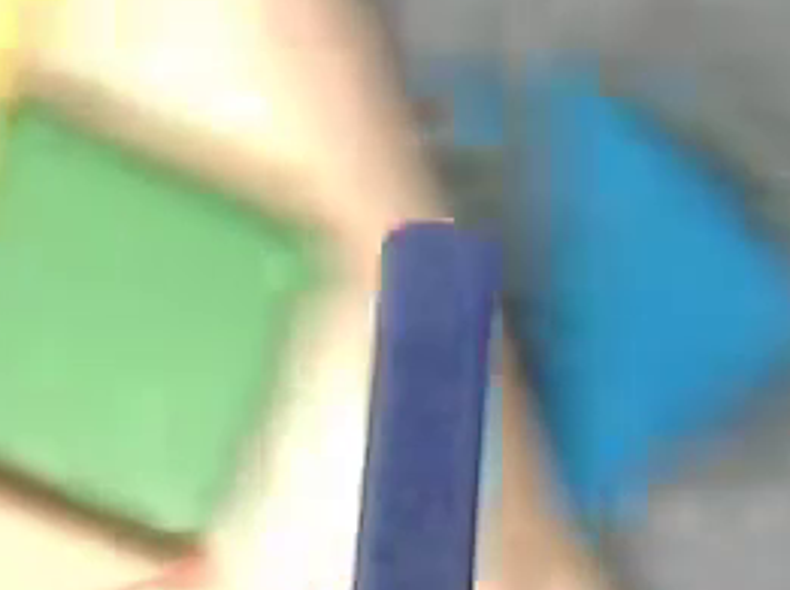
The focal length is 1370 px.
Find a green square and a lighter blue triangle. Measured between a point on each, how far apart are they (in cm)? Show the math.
Green square: pixel (104, 316), depth ≈ 14.3 cm
Lighter blue triangle: pixel (649, 304), depth ≈ 14.2 cm
Offset in the image plane ≈ 5.7 cm
Depth offset = 14.3 − 14.2 = 0.1 cm
Distance = √(offset in the image plane² + depth offset²) = √(5.7² + 0.1²) = 5.7 cm
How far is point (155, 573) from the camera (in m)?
0.15
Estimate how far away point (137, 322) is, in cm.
14.3
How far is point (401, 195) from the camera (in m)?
0.14
